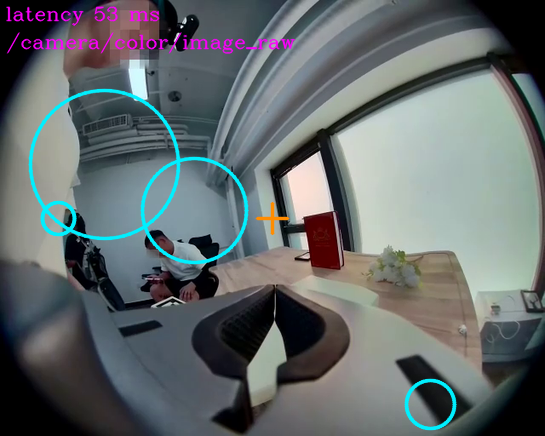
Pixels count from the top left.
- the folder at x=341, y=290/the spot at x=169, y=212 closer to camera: The folder at x=341, y=290
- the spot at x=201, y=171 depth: 2.25 m
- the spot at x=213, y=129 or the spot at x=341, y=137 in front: The spot at x=341, y=137
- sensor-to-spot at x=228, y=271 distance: 0.85 m
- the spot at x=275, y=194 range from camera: 1.80 m
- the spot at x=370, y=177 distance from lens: 0.86 m
